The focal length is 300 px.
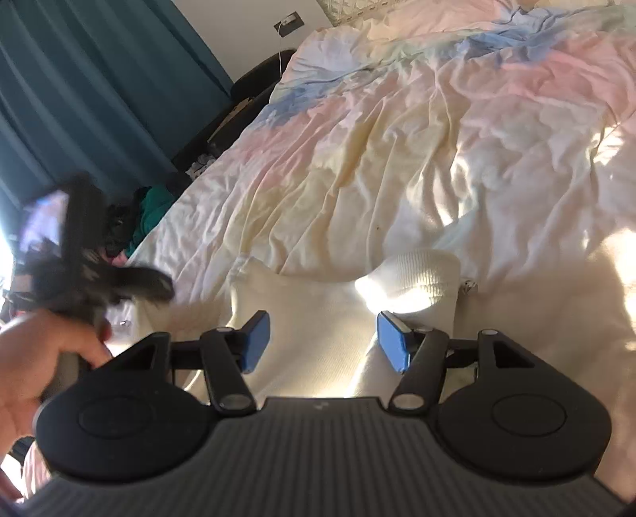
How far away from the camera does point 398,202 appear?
0.262m

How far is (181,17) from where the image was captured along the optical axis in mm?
1318

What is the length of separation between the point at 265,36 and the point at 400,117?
1408 mm

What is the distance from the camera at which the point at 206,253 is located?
40.4 cm

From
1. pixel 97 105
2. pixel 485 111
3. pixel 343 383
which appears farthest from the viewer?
pixel 97 105

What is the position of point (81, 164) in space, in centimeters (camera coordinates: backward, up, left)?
(-112.1, 44.6, 128.1)

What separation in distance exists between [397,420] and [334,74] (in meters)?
0.794

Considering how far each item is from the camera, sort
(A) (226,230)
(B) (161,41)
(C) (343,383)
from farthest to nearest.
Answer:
(B) (161,41)
(A) (226,230)
(C) (343,383)

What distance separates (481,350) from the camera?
73 mm

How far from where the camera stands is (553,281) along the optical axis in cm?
13.4

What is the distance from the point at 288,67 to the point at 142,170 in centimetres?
108.0

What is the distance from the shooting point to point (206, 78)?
1577 millimetres

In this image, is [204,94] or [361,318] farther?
[204,94]

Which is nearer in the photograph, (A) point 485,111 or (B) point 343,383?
(B) point 343,383

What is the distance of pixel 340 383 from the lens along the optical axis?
17.2cm

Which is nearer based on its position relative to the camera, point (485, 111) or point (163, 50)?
point (485, 111)

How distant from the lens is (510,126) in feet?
0.771

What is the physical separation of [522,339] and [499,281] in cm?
4.2

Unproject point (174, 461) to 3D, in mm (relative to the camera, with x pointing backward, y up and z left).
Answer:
(-38, -38, 27)

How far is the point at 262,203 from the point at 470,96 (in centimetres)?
31.7

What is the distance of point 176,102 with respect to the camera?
147.3 cm

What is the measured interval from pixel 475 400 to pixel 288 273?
0.772 ft

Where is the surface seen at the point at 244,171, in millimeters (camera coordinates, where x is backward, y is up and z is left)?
(-527, 144, 149)
